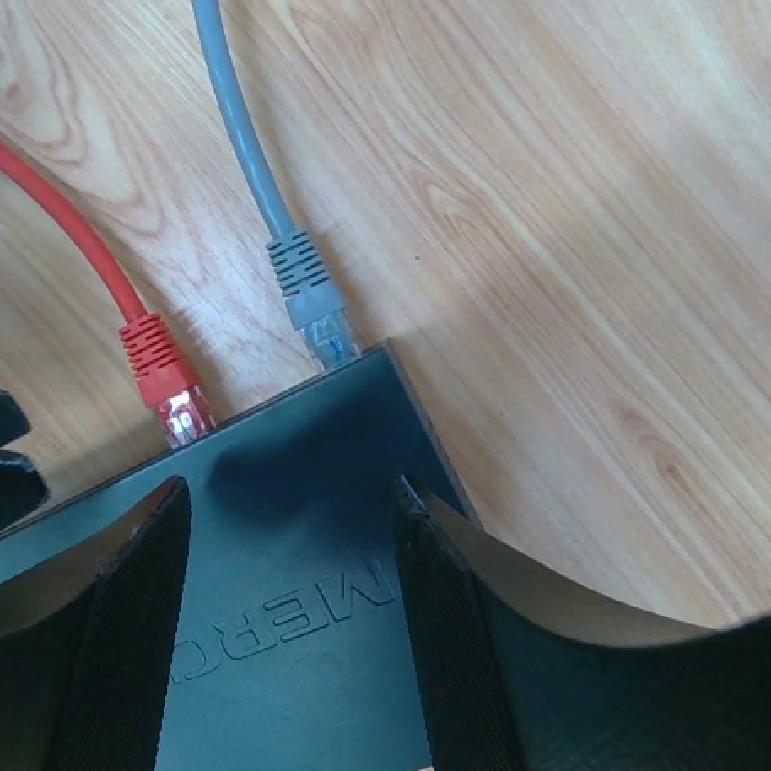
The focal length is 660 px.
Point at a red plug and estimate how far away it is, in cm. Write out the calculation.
Pixel: (166, 378)
Edge pixels: (141, 392), (190, 367)
Size in pixels = √((190 - 141)² + (392 - 367)²) = 55 px
Real size ≈ 1.4 cm
Depth = focal length × real size / size in pixels = 660 × 1.4 / 55 = 16.8 cm
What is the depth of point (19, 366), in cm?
19.1
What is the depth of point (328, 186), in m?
0.17
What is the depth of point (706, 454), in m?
0.16
